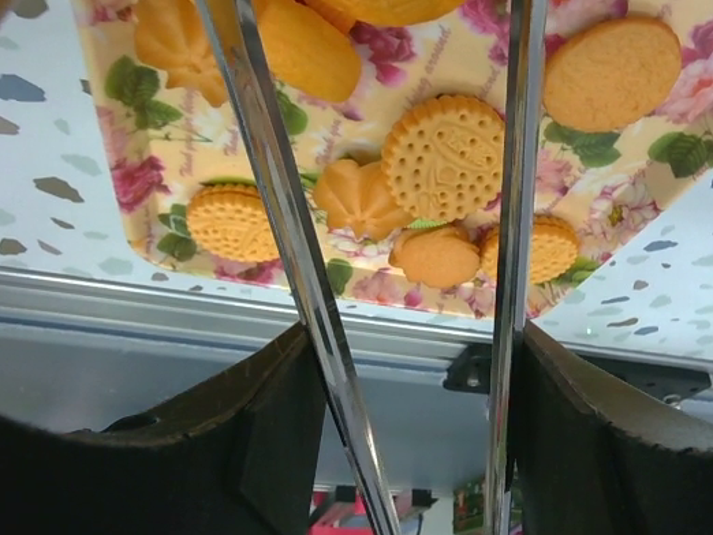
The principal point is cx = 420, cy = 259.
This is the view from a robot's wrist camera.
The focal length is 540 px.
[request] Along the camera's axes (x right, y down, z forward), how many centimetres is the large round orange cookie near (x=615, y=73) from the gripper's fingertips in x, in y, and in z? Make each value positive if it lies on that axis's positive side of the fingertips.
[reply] (6.3, -7.7, 2.0)
